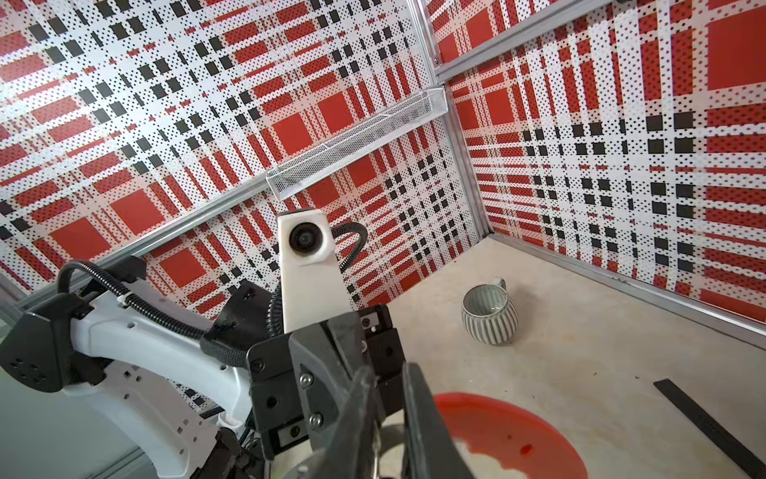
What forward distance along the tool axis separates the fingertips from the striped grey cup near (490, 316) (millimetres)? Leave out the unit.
299
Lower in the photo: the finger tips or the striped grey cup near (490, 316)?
the finger tips
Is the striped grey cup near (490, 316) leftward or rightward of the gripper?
right
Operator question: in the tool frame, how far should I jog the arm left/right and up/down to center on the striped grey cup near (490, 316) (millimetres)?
right by 188 and down by 249
